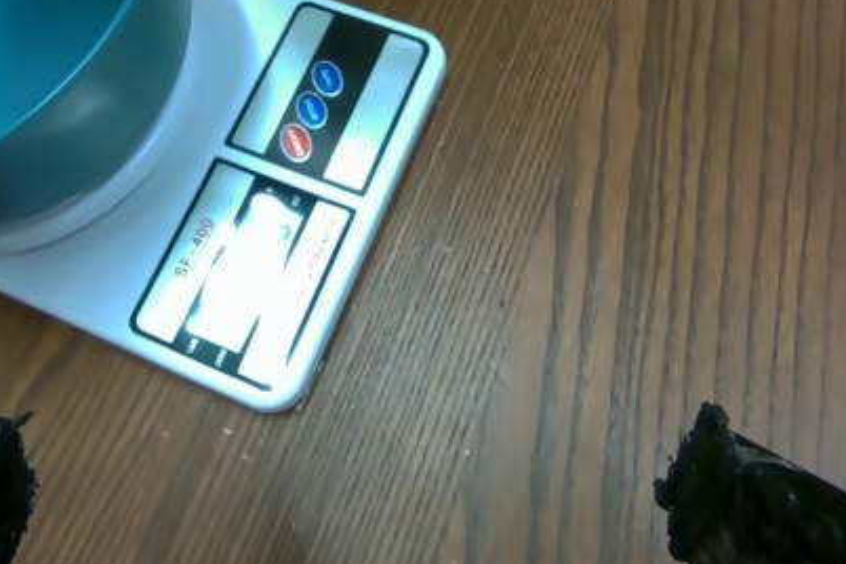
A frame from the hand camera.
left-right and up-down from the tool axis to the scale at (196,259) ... 0.057 metres to the left, 0.045 metres down
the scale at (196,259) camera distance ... 0.236 metres
